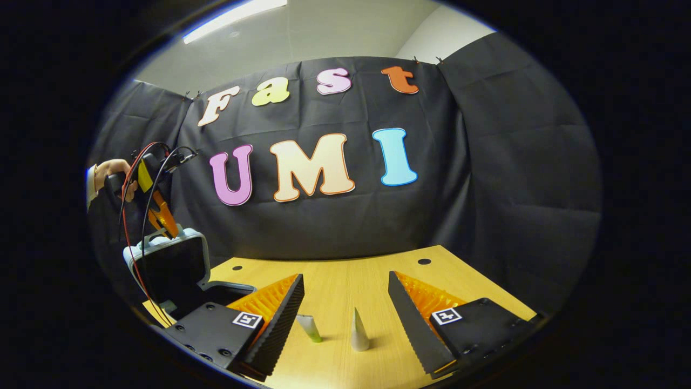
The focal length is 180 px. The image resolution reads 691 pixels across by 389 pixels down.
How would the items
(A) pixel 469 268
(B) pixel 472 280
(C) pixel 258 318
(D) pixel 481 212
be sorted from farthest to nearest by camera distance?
(D) pixel 481 212, (A) pixel 469 268, (B) pixel 472 280, (C) pixel 258 318

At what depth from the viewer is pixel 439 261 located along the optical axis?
23.15 inches

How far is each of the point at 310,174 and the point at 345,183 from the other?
15.8 centimetres

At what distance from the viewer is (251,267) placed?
26.97 inches

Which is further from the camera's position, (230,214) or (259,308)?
(230,214)

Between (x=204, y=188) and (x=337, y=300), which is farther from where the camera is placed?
(x=204, y=188)

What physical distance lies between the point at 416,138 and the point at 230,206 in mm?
1000

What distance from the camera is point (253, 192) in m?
0.750

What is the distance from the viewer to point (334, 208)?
74.6cm

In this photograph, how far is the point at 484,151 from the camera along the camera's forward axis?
0.612 m

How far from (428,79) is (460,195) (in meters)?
0.826

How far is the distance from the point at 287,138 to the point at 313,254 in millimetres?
635

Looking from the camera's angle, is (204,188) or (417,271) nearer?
(417,271)

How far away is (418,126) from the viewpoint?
0.732 meters

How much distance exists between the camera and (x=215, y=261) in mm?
778

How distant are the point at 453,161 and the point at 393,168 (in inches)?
13.15

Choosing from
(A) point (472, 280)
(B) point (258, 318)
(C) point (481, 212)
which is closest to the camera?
(B) point (258, 318)

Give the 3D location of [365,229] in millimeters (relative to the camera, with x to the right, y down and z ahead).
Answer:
(90, 144, 748)

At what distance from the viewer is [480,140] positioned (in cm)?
62.2

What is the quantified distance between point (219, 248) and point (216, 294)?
507 mm

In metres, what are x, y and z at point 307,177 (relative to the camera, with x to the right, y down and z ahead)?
(-0.166, -0.116, 0.747)

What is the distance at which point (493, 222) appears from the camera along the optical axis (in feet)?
1.962

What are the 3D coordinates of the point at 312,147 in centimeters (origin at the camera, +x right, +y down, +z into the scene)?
(-15.0, -27.4, 74.9)
